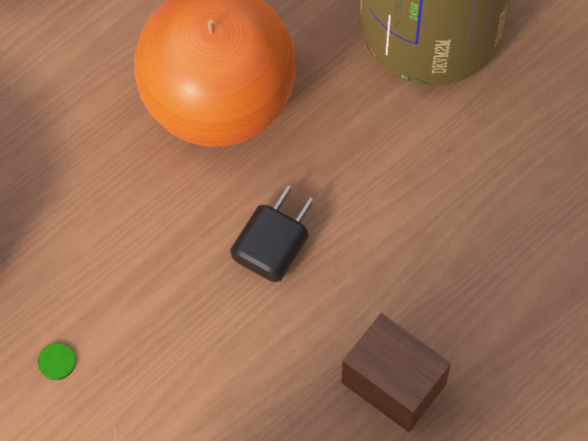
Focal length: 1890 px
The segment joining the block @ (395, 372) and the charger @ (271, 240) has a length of 95 mm.
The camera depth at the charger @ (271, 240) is 915 mm.
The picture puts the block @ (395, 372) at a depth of 870 mm.
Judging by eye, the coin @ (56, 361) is 909 mm from the camera.
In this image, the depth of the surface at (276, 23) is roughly 910 mm.
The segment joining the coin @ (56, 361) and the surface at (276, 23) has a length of 194 mm.
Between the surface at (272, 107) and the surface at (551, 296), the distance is 164 mm.
